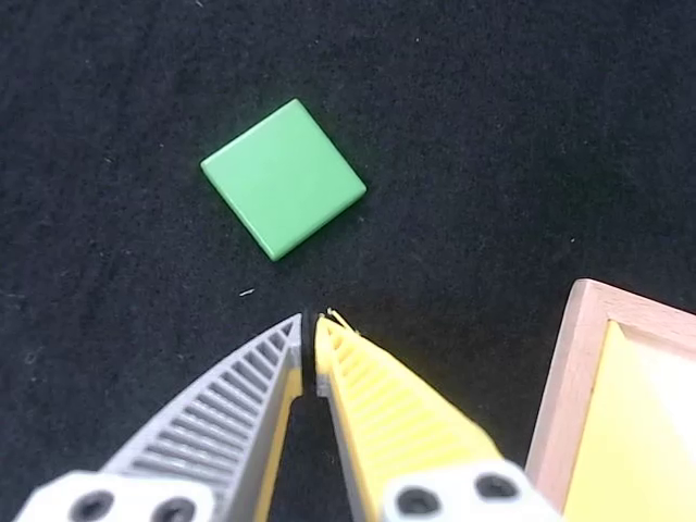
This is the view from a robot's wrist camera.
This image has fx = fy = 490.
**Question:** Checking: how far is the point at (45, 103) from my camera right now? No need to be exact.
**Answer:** 15 centimeters

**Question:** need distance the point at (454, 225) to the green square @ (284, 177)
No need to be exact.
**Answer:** 5 centimeters

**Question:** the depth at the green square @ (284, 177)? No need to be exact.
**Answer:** 14 centimeters

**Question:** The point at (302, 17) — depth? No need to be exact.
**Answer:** 16 centimeters

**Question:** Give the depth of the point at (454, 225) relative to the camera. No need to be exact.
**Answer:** 16 centimeters

